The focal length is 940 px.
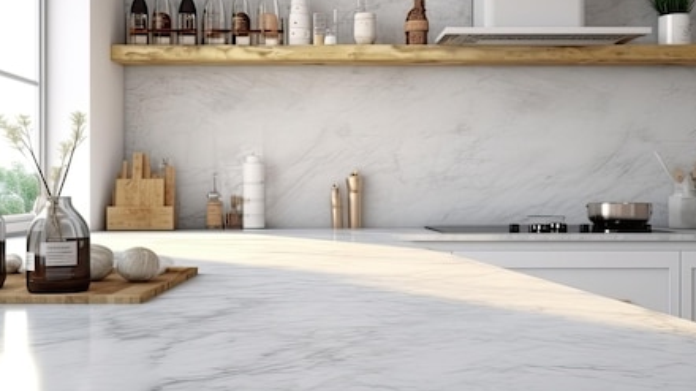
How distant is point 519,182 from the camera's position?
162 inches

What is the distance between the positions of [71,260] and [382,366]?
0.77m

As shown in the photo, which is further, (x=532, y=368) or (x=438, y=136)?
(x=438, y=136)

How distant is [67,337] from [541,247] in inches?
97.4

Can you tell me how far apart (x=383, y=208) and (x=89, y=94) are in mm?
1318

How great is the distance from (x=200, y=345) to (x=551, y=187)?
3.22m

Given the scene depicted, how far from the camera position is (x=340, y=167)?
4112 mm

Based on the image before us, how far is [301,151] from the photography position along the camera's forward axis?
13.5ft

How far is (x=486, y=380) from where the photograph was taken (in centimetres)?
88

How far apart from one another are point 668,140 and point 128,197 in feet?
7.61

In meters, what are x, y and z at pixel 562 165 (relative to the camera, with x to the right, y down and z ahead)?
(0.93, -0.13, 4.11)

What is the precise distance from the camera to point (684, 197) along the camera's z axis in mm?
3889

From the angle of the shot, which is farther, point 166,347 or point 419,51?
point 419,51

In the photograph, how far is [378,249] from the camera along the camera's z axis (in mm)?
2783

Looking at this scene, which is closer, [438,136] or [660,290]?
[660,290]

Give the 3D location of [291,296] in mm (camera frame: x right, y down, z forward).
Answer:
(-94, 169, 1570)

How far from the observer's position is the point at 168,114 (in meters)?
4.12

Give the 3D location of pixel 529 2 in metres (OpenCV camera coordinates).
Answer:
(0.70, -0.75, 3.67)

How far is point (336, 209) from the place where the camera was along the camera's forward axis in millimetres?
4027

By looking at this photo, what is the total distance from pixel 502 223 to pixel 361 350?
3.13 metres

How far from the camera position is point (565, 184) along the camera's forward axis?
13.5 feet

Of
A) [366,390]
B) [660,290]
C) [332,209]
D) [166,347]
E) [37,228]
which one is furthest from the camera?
[332,209]

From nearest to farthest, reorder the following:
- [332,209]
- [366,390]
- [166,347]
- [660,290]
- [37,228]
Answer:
[366,390] < [166,347] < [37,228] < [660,290] < [332,209]
